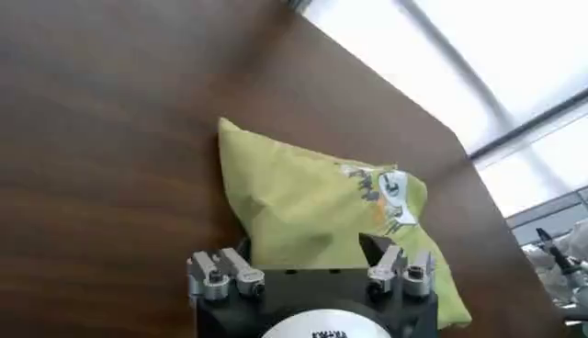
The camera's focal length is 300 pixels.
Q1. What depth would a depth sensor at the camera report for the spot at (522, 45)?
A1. Roughly 939 mm.

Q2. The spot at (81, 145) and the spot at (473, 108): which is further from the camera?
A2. The spot at (473, 108).

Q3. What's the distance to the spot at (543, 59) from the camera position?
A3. Roughly 991 mm.

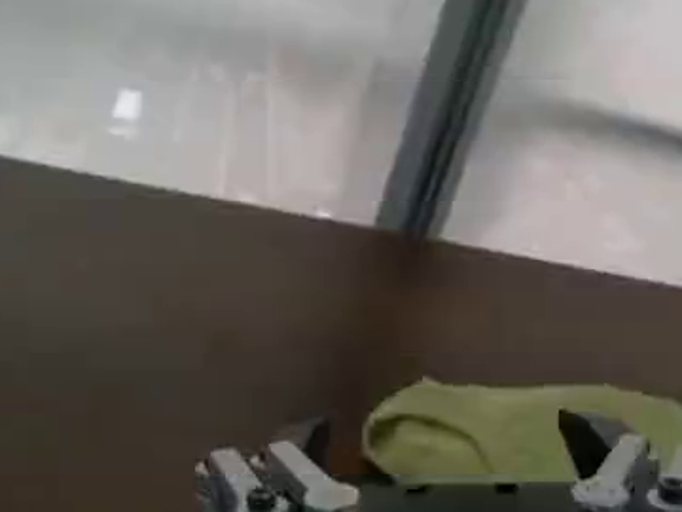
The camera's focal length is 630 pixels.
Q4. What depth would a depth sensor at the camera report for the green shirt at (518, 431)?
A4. Roughly 415 mm.

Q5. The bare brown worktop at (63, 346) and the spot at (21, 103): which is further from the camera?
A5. The spot at (21, 103).

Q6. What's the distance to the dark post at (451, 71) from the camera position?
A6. Roughly 796 mm.

